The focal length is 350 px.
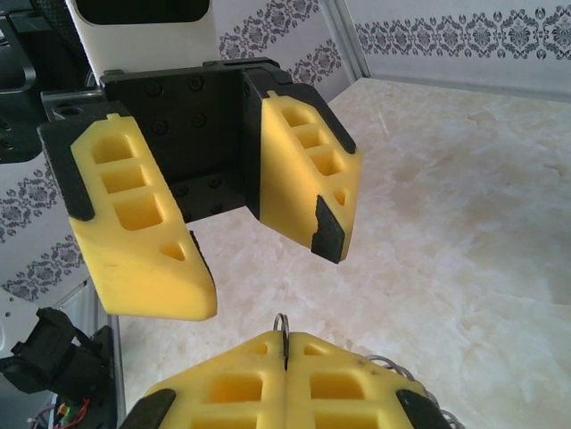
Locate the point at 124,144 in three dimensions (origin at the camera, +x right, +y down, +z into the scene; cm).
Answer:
(-4.9, -2.2, 10.6)

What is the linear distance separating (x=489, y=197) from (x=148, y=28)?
40.9cm

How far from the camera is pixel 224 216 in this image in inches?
26.74

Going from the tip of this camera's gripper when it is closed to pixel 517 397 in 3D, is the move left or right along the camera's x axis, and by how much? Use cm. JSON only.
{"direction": "right", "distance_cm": 18.1}

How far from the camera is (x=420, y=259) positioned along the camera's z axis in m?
0.401

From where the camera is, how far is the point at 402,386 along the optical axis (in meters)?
0.064

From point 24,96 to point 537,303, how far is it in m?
0.408

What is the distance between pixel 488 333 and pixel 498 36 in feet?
1.475

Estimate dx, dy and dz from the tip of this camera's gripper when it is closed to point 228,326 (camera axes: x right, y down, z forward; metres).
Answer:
(-0.077, 0.110, 0.378)

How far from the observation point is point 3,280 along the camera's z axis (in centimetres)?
69.6

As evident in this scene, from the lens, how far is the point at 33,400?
566mm

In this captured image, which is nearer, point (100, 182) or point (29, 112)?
point (100, 182)

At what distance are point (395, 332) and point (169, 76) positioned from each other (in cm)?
32.2

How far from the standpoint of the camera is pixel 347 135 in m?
0.131

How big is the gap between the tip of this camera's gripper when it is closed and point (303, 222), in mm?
48

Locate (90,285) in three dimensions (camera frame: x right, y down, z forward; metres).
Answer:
(-0.416, 0.143, 0.742)

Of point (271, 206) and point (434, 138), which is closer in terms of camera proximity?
point (271, 206)

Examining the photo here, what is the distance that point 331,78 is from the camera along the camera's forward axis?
843mm

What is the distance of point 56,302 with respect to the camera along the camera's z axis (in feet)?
2.464

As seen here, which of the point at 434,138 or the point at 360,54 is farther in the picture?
the point at 360,54

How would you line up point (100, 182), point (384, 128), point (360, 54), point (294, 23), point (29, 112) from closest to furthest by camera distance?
point (100, 182) < point (29, 112) < point (384, 128) < point (294, 23) < point (360, 54)

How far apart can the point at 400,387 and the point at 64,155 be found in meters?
0.100

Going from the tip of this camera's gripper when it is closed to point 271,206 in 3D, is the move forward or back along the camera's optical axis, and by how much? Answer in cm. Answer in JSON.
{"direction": "forward", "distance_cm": 5.5}

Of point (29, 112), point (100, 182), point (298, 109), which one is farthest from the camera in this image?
point (29, 112)

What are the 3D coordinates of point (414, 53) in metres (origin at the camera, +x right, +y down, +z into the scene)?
(0.252, -0.322, 0.681)

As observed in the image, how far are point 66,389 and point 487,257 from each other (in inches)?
21.72

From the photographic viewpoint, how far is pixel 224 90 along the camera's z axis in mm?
143
